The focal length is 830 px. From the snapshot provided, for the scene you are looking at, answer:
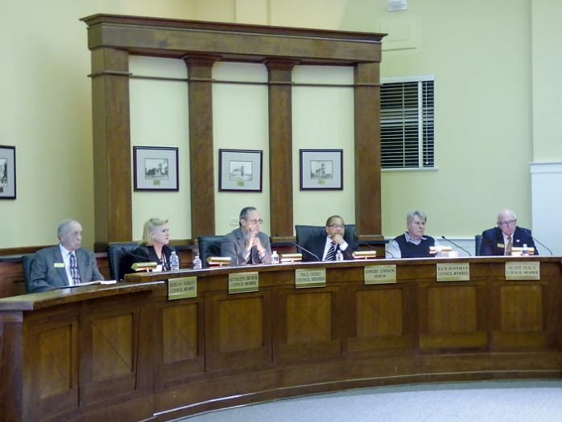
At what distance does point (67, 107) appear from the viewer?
7992 mm

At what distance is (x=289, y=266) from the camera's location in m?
5.68

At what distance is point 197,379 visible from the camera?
204 inches

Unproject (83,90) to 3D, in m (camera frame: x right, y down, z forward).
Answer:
(-1.95, -1.19, 8.22)

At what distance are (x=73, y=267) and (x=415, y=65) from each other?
4930 millimetres

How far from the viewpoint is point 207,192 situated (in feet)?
26.3

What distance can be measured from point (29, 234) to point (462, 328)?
3.86 m

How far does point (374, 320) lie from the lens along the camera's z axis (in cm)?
596

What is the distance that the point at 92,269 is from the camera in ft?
20.2

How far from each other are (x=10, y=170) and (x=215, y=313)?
9.29 ft

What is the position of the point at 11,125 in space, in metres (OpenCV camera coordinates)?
(-2.35, -0.74, 7.26)

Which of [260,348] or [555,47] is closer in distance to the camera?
[260,348]

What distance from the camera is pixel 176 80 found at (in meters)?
7.92

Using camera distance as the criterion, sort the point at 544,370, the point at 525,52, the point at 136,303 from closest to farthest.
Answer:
the point at 136,303
the point at 544,370
the point at 525,52

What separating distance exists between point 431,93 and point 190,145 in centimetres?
300

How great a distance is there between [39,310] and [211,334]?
63.3 inches

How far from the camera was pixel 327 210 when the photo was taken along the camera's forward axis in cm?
852

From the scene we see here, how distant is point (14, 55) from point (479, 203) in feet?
16.7

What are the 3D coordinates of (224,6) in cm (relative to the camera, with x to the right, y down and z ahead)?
(-67, -245, 995)

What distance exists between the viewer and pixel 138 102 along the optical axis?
7.74 m

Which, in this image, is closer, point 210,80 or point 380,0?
point 210,80

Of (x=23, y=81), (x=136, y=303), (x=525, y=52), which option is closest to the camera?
(x=136, y=303)
